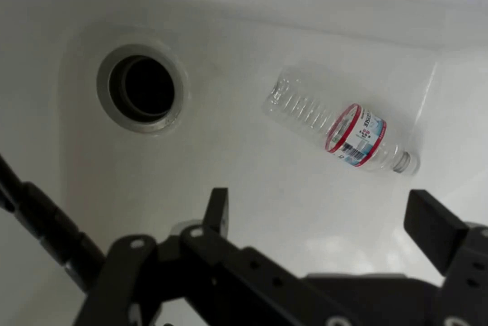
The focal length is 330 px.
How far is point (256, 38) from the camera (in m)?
0.407
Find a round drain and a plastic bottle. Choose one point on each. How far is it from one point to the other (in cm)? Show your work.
Round drain: pixel (140, 80), depth ≈ 43.6 cm
Plastic bottle: pixel (345, 130), depth ≈ 37.4 cm
Difference in the image plane ≈ 26.2 cm
Depth difference = 43.6 - 37.4 = 6.2 cm
Distance = sqrt(difference in the image plane^2 + depth difference^2) = sqrt(26.2^2 + 6.2^2) = 26.9 cm
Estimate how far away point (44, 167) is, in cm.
46.8
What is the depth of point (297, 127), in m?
0.435
